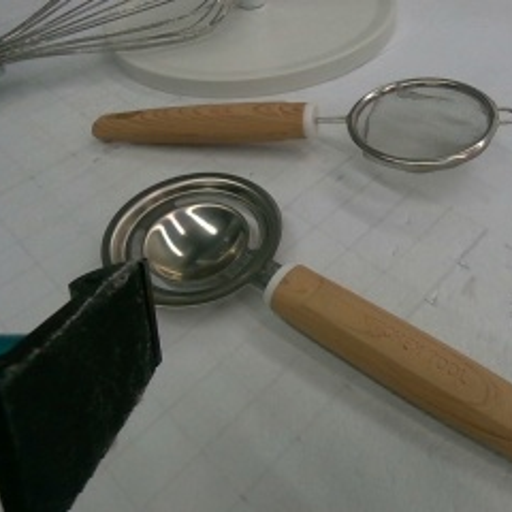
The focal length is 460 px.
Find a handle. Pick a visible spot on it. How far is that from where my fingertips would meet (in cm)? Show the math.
Where the fingertips would meet: at (363, 290), depth ≈ 11.2 cm
Handle: at (400, 357), depth ≈ 14.3 cm
Forward = object depth - fingertip depth = 14.3 - 11.2 = 3.1 cm
Right of the fingertips ≈ 1.4 cm
Down from the fingertips ≈ 2.3 cm
Distance = sqrt(forward^2 + right^2 + down^2) = sqrt(3.1^2 + 1.4^2 + 2.3^2) = 4.1 cm
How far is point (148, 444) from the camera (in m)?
0.147
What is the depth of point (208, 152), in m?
0.240
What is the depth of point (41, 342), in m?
0.059
